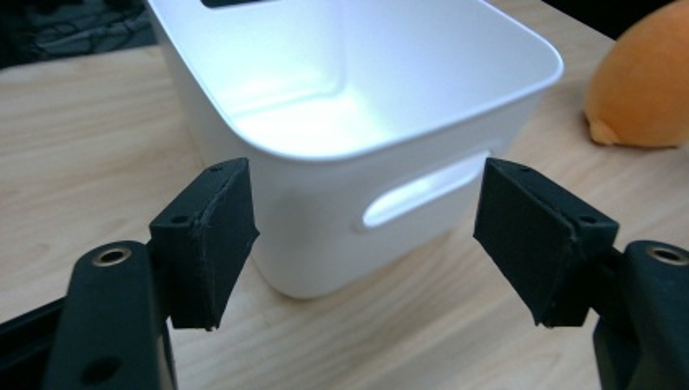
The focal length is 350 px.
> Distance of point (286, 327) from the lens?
~22.6 centimetres
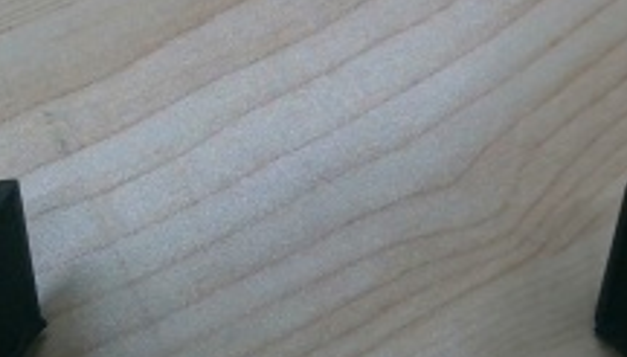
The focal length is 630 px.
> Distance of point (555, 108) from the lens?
~11.9 centimetres
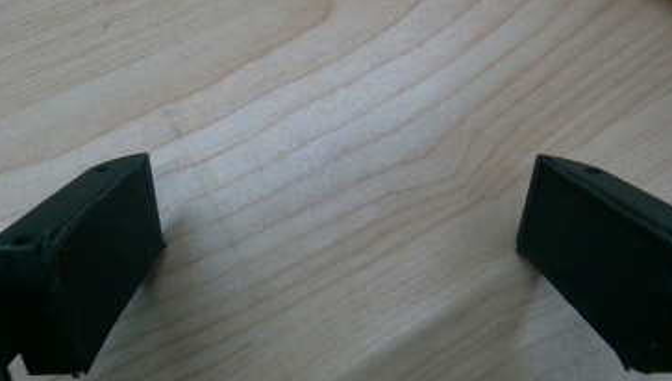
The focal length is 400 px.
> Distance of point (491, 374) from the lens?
~9.0 centimetres
